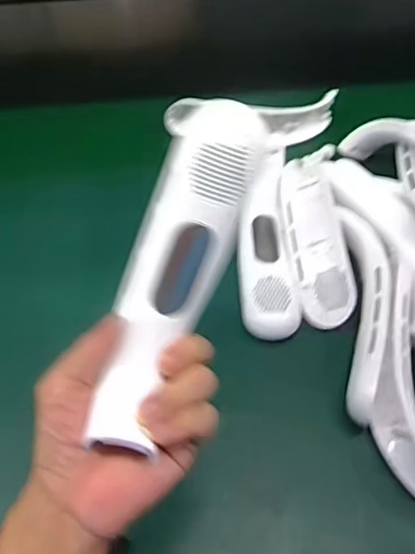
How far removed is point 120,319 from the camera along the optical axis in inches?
12.39

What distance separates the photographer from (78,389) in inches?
11.97

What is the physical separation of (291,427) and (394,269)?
0.523 ft

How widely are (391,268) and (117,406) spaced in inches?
11.08

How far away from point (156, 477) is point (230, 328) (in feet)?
0.68

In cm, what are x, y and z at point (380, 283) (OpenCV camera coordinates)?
(14.9, 0.4, 47.5)

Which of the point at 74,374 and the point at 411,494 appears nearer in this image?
the point at 74,374

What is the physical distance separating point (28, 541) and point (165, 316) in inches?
5.49

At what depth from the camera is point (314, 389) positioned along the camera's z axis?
1.549ft

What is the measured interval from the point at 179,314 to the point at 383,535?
23.7cm

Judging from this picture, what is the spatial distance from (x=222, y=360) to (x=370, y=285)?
0.479 ft

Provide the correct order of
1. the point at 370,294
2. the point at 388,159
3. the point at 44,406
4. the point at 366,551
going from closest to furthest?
the point at 44,406
the point at 366,551
the point at 370,294
the point at 388,159

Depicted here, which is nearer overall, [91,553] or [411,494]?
[91,553]

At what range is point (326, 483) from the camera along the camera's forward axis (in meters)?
0.44

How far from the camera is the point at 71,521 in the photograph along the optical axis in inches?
11.87

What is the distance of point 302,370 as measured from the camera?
48.1 centimetres

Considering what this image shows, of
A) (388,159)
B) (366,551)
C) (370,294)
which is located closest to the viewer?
(366,551)

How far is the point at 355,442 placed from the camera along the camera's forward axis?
17.76 inches

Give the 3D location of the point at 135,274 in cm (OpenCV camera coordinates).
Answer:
(-4.3, -0.2, 31.9)

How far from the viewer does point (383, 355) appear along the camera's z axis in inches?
17.19

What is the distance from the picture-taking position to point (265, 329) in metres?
0.49

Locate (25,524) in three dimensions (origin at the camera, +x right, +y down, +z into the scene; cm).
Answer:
(-10.0, 13.3, 30.4)

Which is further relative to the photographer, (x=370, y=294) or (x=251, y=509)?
(x=370, y=294)
